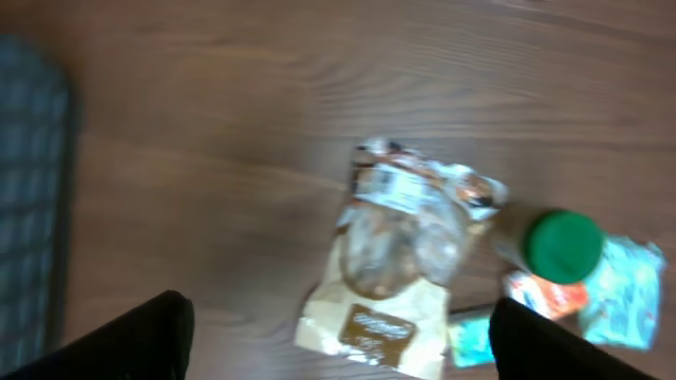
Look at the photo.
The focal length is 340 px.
In the left-right direction, the white barcode label is displaced from the claw by 0.053 meters to the right.
The cap lies roughly 0.280 meters from the fingertips.
The gripper's remaining advance to be level with the white barcode label is 0.236 meters.
